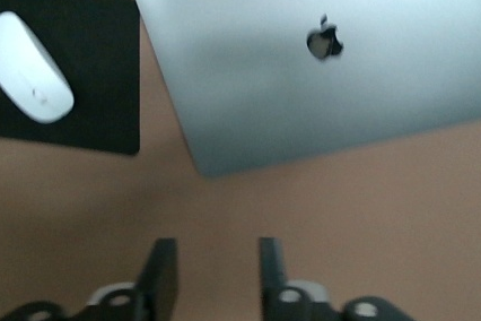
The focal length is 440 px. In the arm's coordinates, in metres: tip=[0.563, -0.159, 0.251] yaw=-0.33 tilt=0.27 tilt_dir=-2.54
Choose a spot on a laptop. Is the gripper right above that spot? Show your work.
Laptop: pixel (343, 24)
Where the gripper would land: (277, 84)
Offset right in the picture ≈ 0.056 m
Offset up in the picture ≈ 0.054 m
Picture right, in the arm's axes = (cos(yaw), sin(yaw)) = (cos(-0.33), sin(-0.33)) = (0.946, -0.324)
Picture up, in the arm's axes = (-sin(yaw), cos(yaw)) = (0.324, 0.946)
Move = offset right × picture right + offset up × picture up = 0.056 × (0.946, -0.324) + 0.054 × (0.324, 0.946) = (0.070, 0.033) m
Target = tip + move = (0.563, -0.159) + (0.070, 0.033) = (0.633, -0.126) m
Distance to move = √(0.070² + 0.033²) = 0.077 m
Lined up (within 0.02 m)? 0.077 ≥ 0.02, so no
